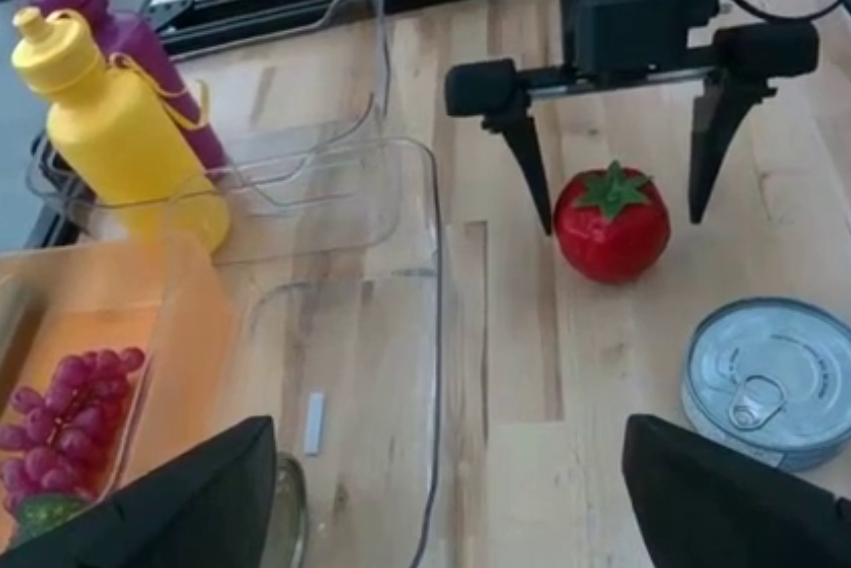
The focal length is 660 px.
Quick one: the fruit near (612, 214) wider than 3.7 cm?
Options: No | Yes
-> Yes
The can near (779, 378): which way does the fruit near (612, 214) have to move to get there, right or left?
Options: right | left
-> right
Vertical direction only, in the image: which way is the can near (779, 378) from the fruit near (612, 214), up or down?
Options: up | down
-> down
